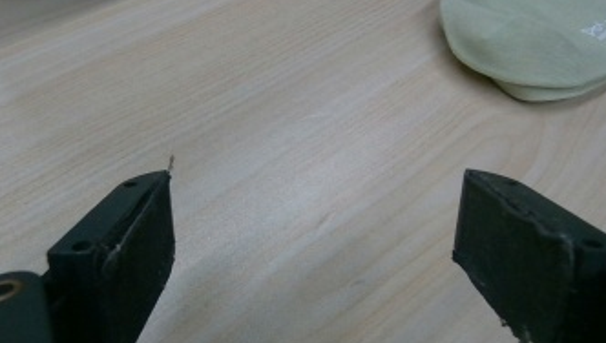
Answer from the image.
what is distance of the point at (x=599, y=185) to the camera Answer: It's roughly 15.2 cm from the lens.
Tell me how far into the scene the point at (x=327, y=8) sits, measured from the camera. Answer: 18.7 cm.
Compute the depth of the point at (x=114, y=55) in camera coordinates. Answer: It's about 15.9 cm away.
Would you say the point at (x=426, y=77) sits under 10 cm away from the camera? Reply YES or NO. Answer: NO.
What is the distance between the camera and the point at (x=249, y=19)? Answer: Looks like 17.8 cm.
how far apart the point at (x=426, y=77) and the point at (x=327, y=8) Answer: ~5.8 cm
